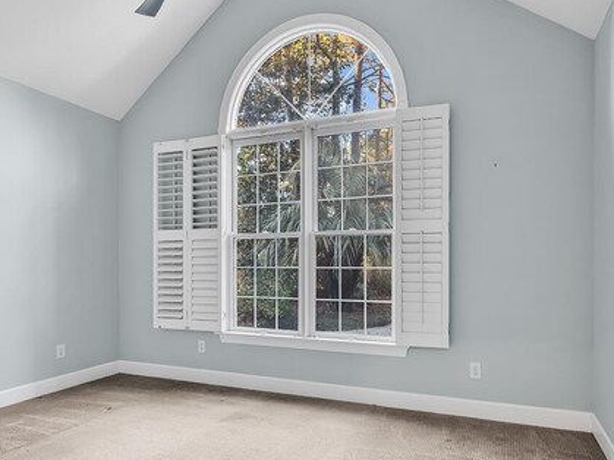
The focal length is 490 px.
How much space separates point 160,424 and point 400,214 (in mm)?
2277

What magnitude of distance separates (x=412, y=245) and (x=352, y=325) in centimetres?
84

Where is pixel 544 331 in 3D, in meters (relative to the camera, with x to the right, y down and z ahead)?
(1.62, 0.70, 3.23)

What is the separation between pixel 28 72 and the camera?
4029 mm

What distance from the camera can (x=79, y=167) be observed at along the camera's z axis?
4.58 metres

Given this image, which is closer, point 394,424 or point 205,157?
point 394,424

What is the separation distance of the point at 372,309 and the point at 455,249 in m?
0.80

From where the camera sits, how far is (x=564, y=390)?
3155 mm

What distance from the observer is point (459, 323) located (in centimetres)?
346

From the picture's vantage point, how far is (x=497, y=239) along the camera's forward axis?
3.38 meters

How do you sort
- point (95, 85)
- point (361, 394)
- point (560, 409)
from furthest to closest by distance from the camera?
point (95, 85) > point (361, 394) > point (560, 409)

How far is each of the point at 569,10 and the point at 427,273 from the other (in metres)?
1.90

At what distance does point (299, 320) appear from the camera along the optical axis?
4039 millimetres

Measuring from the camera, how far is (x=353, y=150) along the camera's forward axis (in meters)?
3.99

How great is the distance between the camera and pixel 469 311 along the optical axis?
3.44 meters

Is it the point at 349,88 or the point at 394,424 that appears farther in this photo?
the point at 349,88

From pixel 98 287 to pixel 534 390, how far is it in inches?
152

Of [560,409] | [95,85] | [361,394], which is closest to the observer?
[560,409]

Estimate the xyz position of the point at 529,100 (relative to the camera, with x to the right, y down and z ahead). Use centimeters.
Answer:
(153, -88, 335)

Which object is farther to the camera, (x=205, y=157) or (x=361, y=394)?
(x=205, y=157)

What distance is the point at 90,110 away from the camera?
4.70 metres

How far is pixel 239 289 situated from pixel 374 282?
4.29 ft

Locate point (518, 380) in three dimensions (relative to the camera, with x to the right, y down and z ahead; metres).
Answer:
(1.47, 1.04, 3.27)
